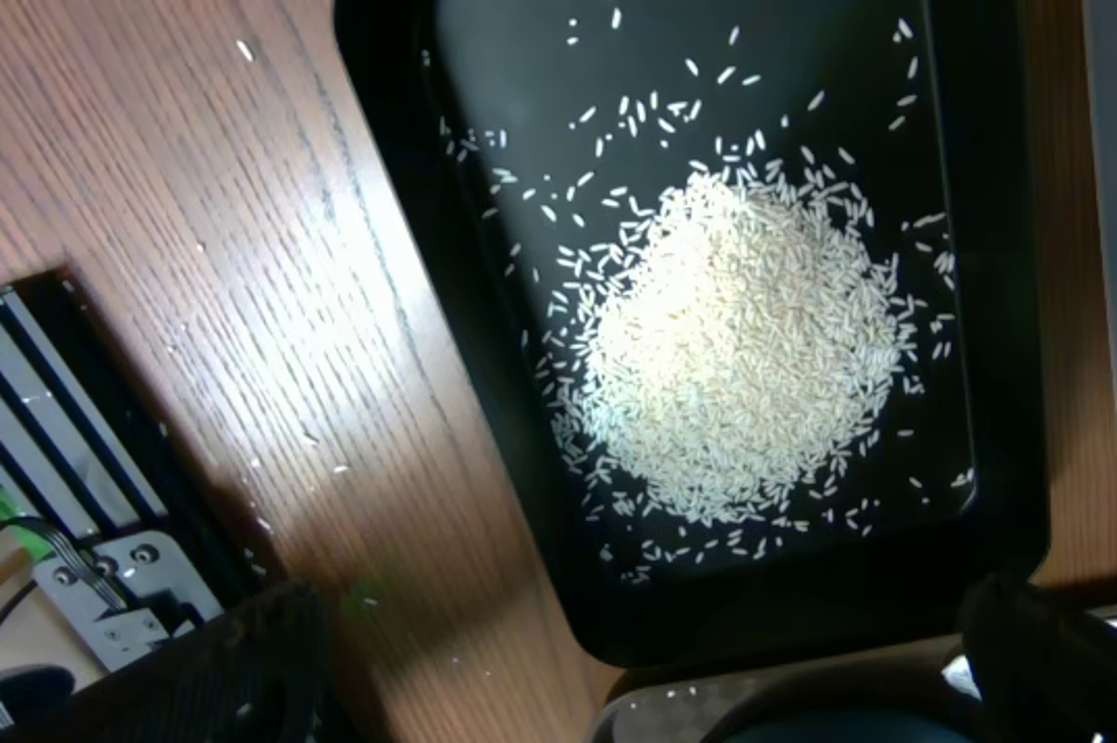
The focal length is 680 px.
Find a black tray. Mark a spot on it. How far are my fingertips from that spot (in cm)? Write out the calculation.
Where the fingertips would meet: at (632, 613), depth ≈ 9.5 cm
Black tray: at (850, 590), depth ≈ 28.7 cm
Forward = object depth - fingertip depth = 28.7 - 9.5 = 19.2 cm
Right of the fingertips ≈ 9.1 cm
Down from the fingertips ≈ 5.8 cm
Straight-line distance = sqrt(forward^2 + right^2 + down^2) = sqrt(19.2^2 + 9.1^2 + 5.8^2) = 22.0 cm
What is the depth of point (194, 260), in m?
0.257
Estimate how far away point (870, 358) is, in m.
0.264
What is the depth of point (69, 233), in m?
0.254
